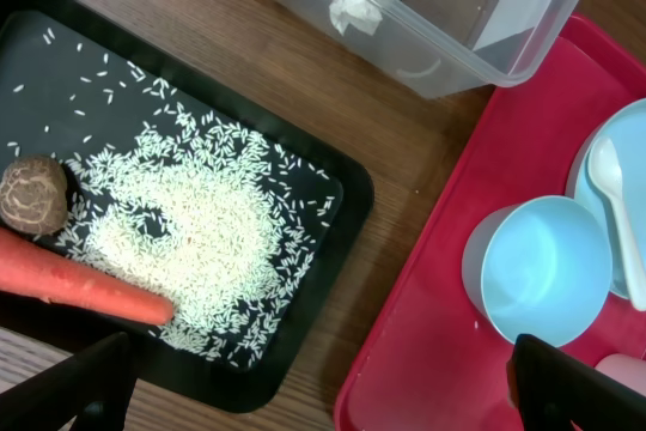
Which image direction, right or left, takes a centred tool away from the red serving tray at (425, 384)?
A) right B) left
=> B
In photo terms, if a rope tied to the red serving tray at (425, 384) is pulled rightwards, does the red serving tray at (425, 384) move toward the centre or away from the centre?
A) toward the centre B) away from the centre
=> B
